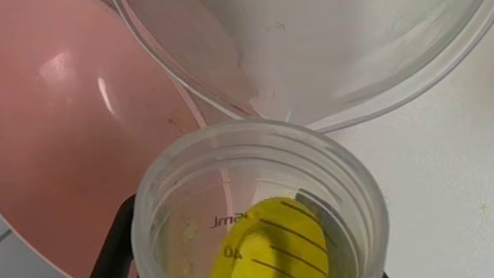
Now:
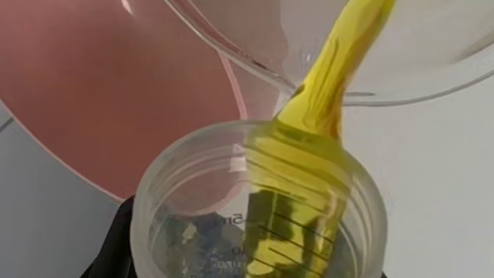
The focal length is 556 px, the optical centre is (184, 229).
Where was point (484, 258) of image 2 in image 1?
out of view
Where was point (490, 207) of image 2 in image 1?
out of view
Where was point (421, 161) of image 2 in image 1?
[402, 246]
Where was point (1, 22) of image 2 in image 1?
out of view
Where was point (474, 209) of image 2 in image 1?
out of view
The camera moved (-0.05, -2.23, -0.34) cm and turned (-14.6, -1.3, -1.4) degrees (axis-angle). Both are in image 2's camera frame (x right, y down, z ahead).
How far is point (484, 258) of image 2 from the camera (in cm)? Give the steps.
In image 1: out of view, so can't triangulate
Estimated depth ≈ 26.1 cm
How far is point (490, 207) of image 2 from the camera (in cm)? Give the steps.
In image 1: out of view, so can't triangulate
Estimated depth ≈ 23.7 cm
